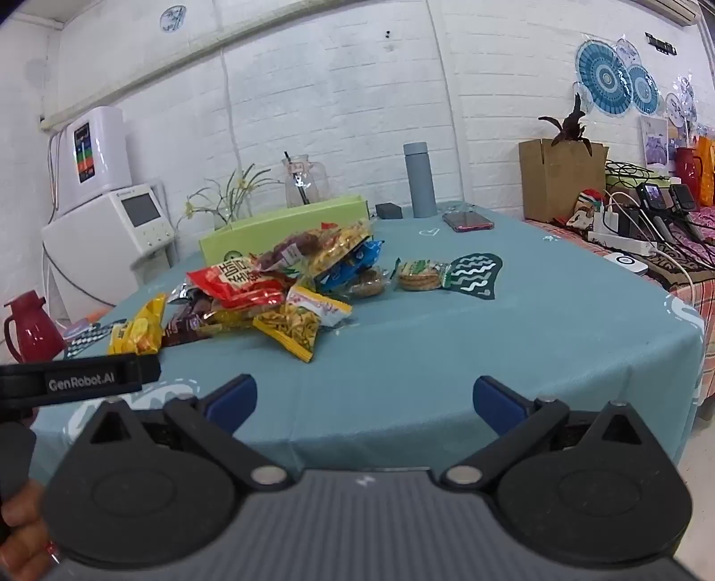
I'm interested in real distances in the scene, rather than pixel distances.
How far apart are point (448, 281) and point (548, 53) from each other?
1.08 metres

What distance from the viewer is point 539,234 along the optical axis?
0.51 meters

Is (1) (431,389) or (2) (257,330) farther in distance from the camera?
(2) (257,330)

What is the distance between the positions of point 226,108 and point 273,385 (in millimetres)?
965

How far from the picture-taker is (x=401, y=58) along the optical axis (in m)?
0.83

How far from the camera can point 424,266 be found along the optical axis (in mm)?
394

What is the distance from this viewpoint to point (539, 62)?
819mm

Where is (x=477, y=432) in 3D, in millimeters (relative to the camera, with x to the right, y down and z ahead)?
(69, 85, 189)

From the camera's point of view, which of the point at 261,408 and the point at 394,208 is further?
the point at 394,208

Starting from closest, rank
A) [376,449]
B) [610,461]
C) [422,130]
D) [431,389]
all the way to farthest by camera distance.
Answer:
[610,461], [376,449], [431,389], [422,130]

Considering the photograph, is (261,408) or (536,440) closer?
(536,440)

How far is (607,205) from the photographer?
2.180 feet

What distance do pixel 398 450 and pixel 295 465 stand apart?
0.07 m

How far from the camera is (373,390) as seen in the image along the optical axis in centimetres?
22.9

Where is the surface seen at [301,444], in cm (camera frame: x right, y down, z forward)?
(-4.2, 9.3, 19.3)

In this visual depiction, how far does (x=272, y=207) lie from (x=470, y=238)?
2.187 ft

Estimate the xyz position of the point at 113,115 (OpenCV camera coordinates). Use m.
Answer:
(-0.792, -0.562, 0.689)

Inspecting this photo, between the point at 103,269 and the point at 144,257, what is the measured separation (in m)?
0.16

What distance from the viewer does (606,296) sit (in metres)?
0.28

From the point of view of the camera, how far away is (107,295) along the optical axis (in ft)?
2.65

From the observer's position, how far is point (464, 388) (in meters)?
0.21

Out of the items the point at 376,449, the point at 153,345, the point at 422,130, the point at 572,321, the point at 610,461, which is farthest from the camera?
the point at 422,130

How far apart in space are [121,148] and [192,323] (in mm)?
864
